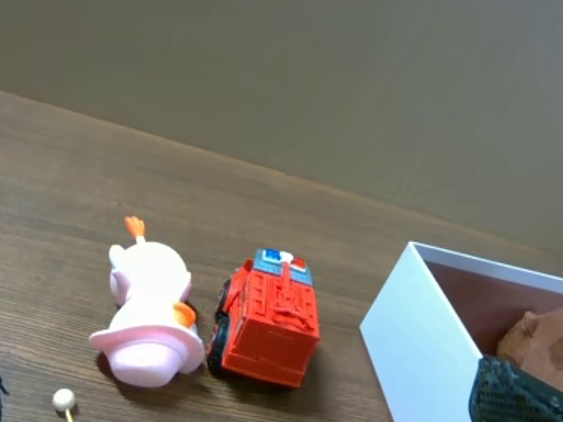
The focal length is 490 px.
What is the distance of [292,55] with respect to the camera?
0.562 metres

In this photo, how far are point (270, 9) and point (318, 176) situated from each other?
214mm

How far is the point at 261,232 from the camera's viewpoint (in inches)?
19.49

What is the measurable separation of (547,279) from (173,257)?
0.296m

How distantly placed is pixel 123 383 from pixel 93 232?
0.505ft

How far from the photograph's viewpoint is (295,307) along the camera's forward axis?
30.0 centimetres

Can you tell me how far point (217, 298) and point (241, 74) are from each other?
29.3 cm

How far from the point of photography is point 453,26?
55.5 cm

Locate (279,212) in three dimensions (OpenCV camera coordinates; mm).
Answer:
(-4, 2, 543)

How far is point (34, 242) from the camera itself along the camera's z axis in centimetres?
36.3

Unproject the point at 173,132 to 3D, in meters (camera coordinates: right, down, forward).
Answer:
(-0.135, -0.098, 0.602)

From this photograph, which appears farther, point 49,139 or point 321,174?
point 321,174

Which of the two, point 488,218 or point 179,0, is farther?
point 488,218

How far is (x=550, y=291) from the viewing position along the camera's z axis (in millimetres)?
412

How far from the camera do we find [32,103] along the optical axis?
22.15 inches

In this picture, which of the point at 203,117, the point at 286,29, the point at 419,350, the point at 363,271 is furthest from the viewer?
the point at 203,117

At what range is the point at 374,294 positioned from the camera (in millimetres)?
472

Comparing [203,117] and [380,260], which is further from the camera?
[203,117]

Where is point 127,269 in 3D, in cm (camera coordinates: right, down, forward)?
(-10.0, 3.8, 31.1)

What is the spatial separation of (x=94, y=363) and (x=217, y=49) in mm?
384

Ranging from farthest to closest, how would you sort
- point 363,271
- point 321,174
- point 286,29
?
point 321,174 → point 286,29 → point 363,271

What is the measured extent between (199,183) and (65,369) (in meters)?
0.286

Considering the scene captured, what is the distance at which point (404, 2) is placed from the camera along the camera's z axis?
21.21 inches
